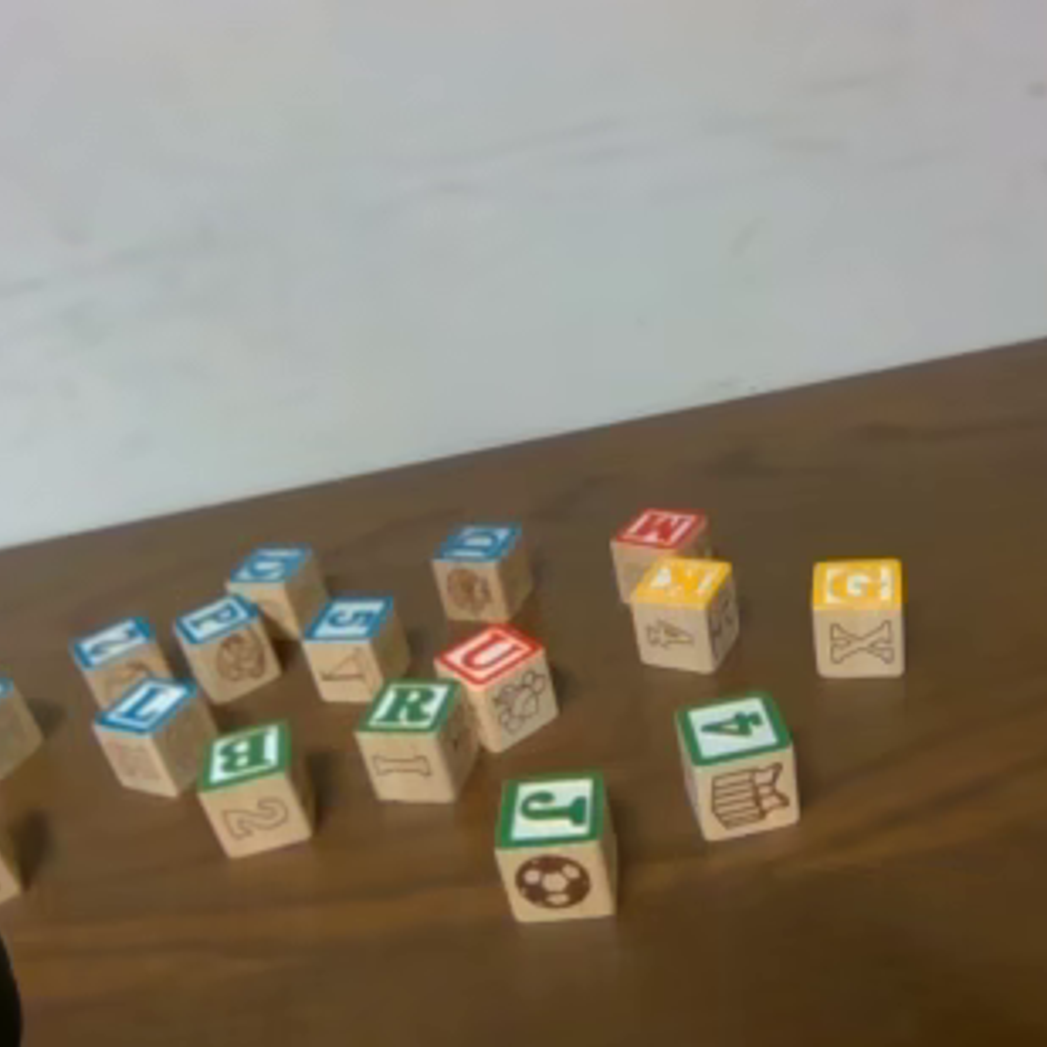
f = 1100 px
<question>To grasp the pale block at 415,736, what opening width is needed?
(A) 4.1 cm (B) 6.1 cm</question>
<answer>A</answer>
<question>For this image, determine the depth of the pale block at 415,736.
(A) 36.1 cm (B) 23.2 cm</question>
<answer>A</answer>
<question>Please estimate how far the yellow block at 852,584 lies from the pale block at 415,736.
(A) 16.0 cm (B) 9.3 cm (C) 47.1 cm (D) 27.5 cm</question>
<answer>A</answer>
